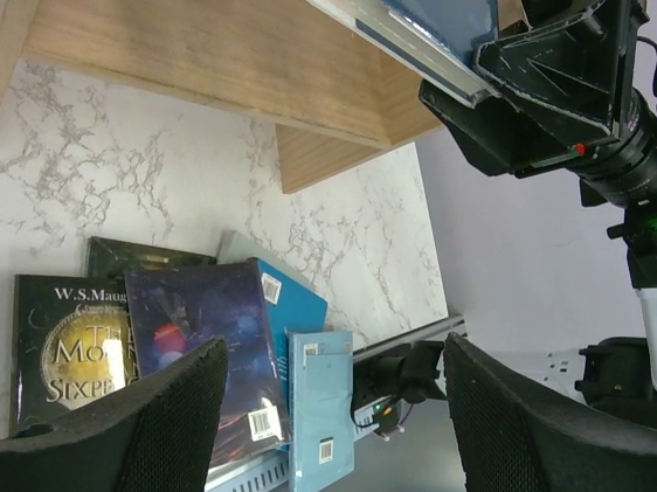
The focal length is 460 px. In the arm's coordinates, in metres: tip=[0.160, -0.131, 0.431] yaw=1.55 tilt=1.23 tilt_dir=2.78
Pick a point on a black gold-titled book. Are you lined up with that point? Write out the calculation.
Black gold-titled book: pixel (75, 357)
Where the gripper would land, going straight down: (50, 365)
Offset right in the picture ≈ 0.020 m
Offset up in the picture ≈ 0.009 m
Picture right, in the arm's axes = (cos(yaw), sin(yaw)) = (cos(1.55), sin(1.55)) = (0.021, 1.000)
Picture up, in the arm's axes = (-sin(yaw), cos(yaw)) = (-1.000, 0.021)
Move = offset right · picture right + offset up · picture up = 0.020 · (0.021, 1.000) + 0.009 · (-1.000, 0.021) = (-0.009, 0.020) m
Goal = tip + move = (0.160, -0.131) + (-0.009, 0.020) = (0.151, -0.111) m
Distance to move = √((-0.009)² + 0.020²) = 0.022 m
Lined up (within 0.02 m)? 0.022 ≥ 0.02, so no
